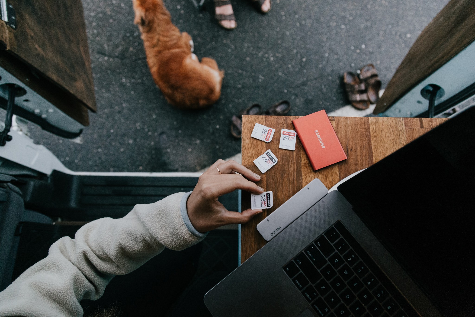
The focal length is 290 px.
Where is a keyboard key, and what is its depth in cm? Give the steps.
Location: (307, 268)
Edges: (298, 255), (317, 280)
Apparent size = sqrt((317 - 298)^2 + (280 - 255)^2) = 31 px
Actual size ≈ 4.3 cm
Depth = focal length * actual size / apparent size = 290 * 4.3 / 31 = 40.2 cm
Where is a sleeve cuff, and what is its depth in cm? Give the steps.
Location: (187, 218)
Edges: (182, 197), (197, 237)
Apparent size = sqrt((197 - 182)^2 + (237 - 197)^2) = 43 px
Actual size ≈ 6.2 cm
Depth = focal length * actual size / apparent size = 290 * 6.2 / 43 = 41.8 cm
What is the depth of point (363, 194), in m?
0.391
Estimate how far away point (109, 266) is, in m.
0.436
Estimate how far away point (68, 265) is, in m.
0.420
